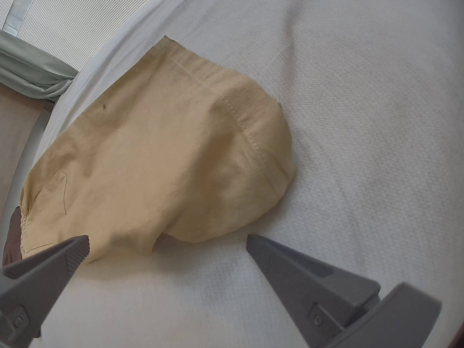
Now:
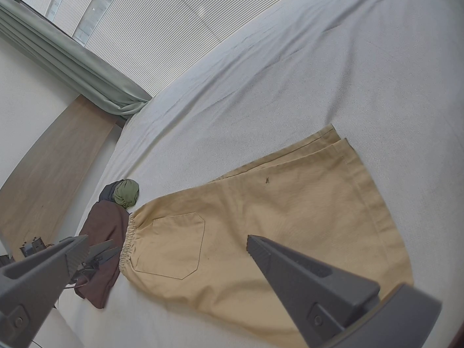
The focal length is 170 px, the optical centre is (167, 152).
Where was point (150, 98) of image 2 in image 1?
[76, 73]
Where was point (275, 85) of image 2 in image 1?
[199, 11]
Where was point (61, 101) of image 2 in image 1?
out of view
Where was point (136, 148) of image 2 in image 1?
[56, 133]
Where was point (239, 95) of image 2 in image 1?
[154, 37]
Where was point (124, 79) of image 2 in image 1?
[45, 56]
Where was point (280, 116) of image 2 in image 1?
[206, 42]
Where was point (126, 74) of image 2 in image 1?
[47, 50]
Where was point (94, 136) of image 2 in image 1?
[19, 128]
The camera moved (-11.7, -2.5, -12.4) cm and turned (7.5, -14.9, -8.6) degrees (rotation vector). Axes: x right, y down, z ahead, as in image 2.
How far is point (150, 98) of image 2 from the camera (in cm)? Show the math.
In image 1: (76, 73)
Lens distortion: too large to triangulate
Depth ≈ 140.6 cm
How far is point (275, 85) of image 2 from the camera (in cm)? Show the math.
In image 1: (199, 11)
Lens distortion: too large to triangulate
Depth ≈ 35.8 cm
